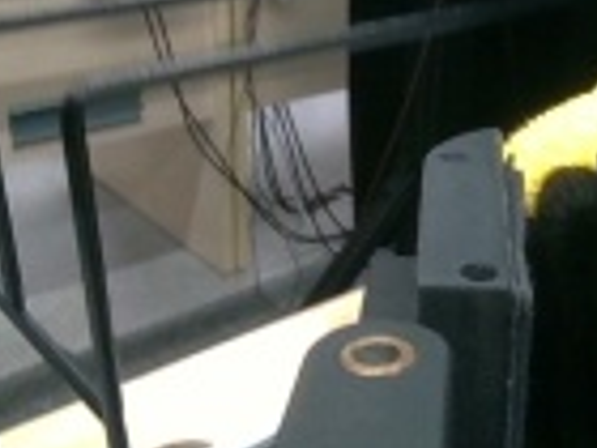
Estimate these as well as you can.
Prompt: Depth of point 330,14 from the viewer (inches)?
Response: Roughly 68.8 in from the viewpoint.

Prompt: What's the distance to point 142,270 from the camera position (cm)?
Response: It's 190.2 cm away.

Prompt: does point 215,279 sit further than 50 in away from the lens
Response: yep

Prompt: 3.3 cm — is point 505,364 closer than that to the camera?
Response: nope

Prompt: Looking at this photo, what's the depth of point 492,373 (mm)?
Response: 78 mm, roughly.

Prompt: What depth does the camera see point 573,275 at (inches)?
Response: 3.5 in from the camera.

